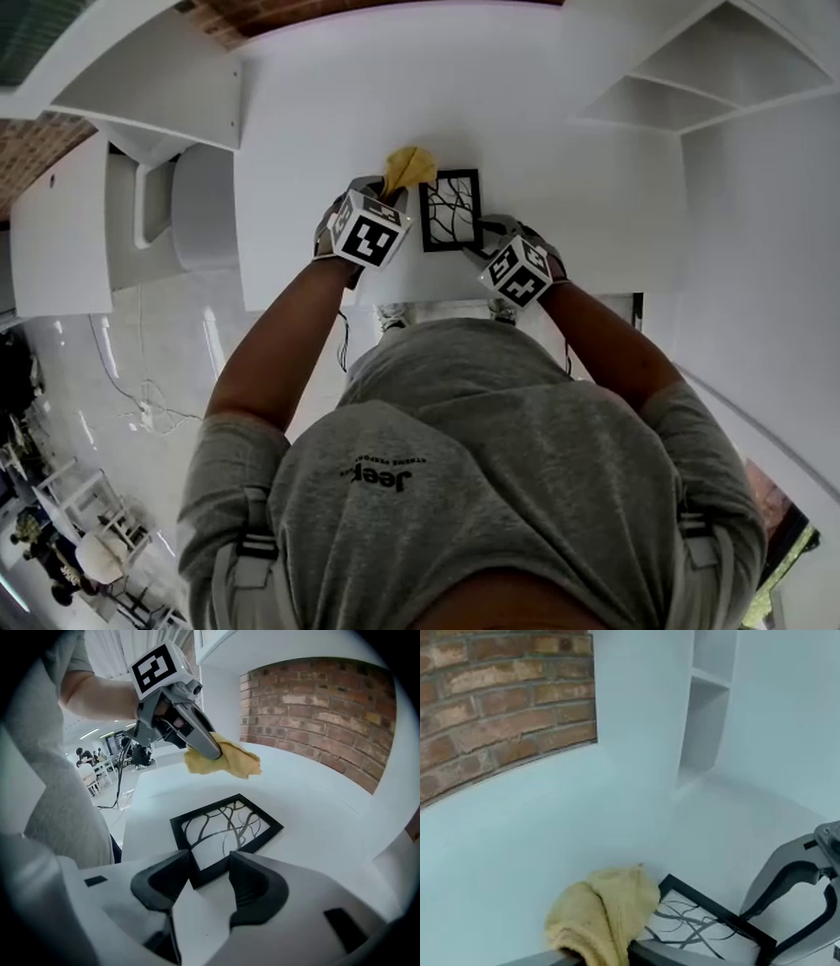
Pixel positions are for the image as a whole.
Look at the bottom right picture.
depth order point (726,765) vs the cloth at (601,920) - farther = point (726,765)
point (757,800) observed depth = 0.462 metres
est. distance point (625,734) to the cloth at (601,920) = 0.424 metres
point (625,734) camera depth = 0.455 metres
